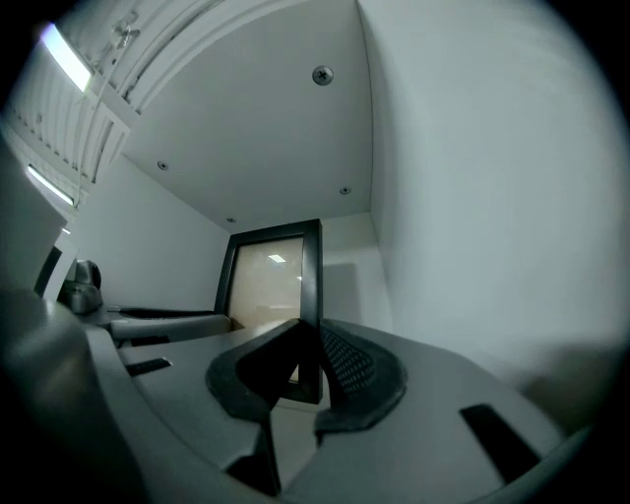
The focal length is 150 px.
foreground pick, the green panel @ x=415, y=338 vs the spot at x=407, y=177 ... green panel not found
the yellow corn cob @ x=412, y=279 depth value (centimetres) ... not in this picture
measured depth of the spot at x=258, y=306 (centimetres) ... 13.1
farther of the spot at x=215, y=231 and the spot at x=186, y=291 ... spot at x=215, y=231
